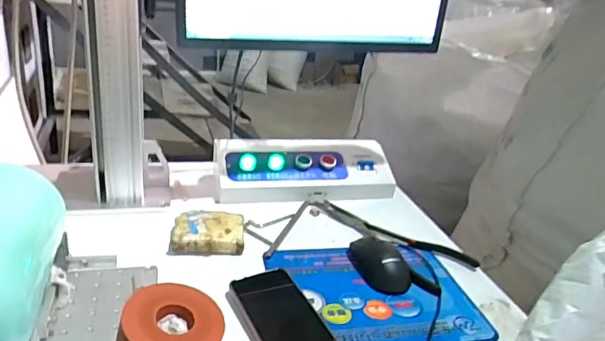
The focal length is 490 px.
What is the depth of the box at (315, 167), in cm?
89.1
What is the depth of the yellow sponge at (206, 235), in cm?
70.6
